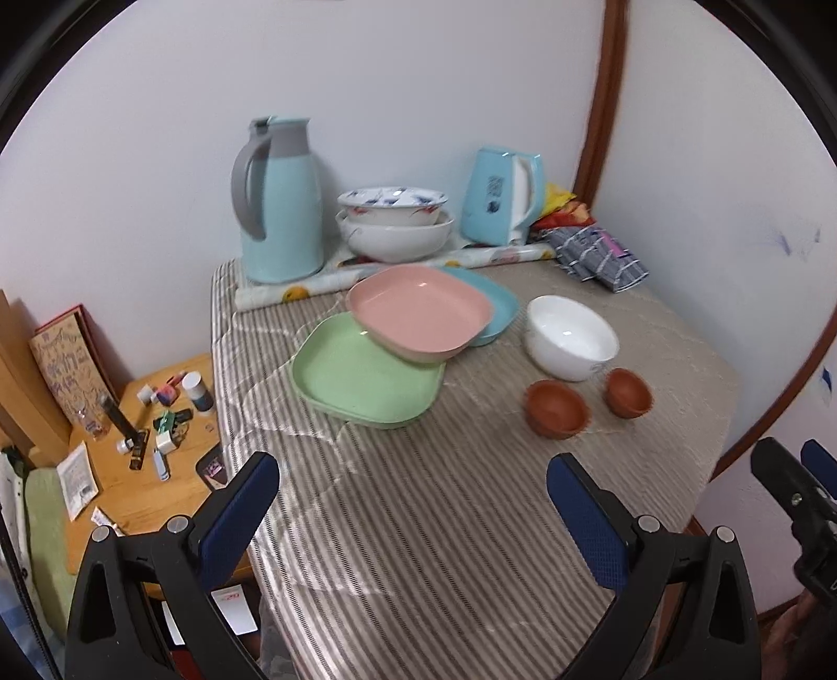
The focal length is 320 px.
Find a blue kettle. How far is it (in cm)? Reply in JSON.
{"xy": [507, 190], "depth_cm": 52.8}
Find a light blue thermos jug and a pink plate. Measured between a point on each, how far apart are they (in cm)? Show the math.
Light blue thermos jug: at (277, 201), depth ≈ 35.5 cm
Pink plate: at (417, 310), depth ≈ 36.8 cm
Gap across the image ≈ 23.6 cm
Depth gap = 36.8 - 35.5 = 1.3 cm
Total distance = √(gap across the image² + depth gap²) = √(23.6² + 1.3²) = 23.6 cm
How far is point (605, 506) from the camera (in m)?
0.07
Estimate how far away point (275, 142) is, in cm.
31.1
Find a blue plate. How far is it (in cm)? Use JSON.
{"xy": [504, 301], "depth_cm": 43.8}
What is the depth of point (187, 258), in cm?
43.6
